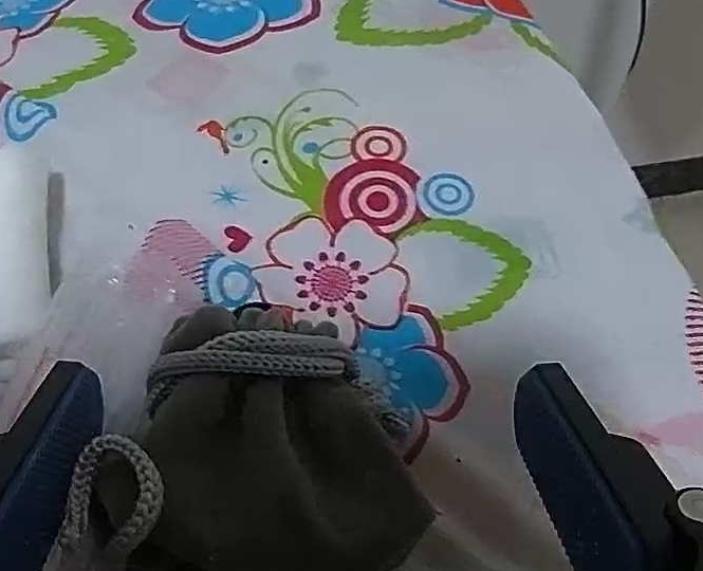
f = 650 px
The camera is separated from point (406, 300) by 17cm.
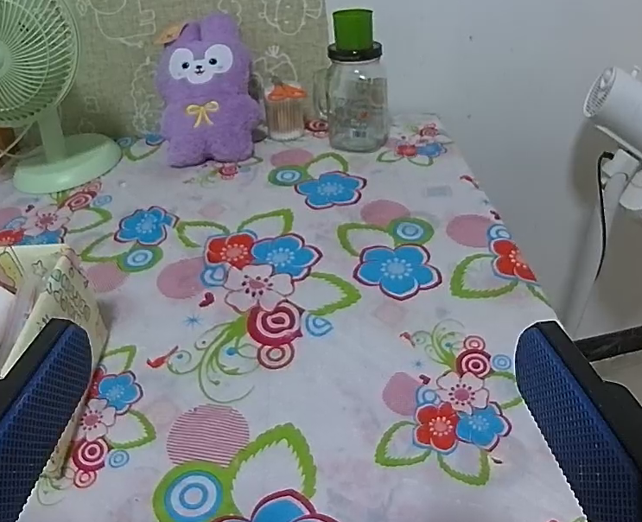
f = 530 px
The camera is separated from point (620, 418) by 8cm.
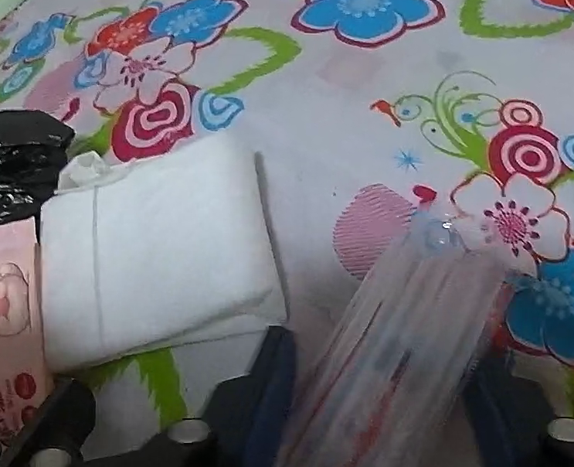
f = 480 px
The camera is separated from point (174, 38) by 27cm.
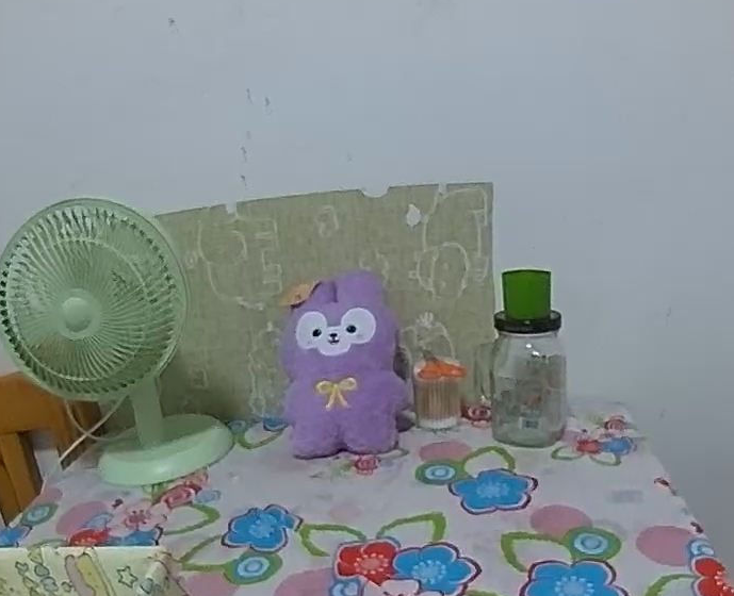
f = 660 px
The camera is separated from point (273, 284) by 84cm.
